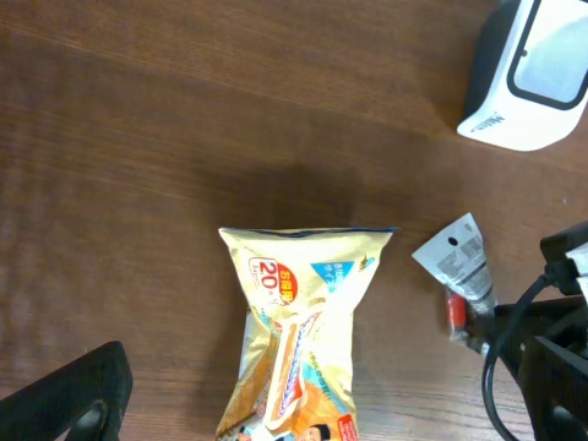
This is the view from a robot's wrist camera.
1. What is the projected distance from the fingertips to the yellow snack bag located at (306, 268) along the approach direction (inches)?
Still 6.7 in.
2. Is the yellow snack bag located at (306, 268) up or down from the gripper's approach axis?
Move down.
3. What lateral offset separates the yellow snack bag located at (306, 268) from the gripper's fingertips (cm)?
My estimate is 1.5 cm left.
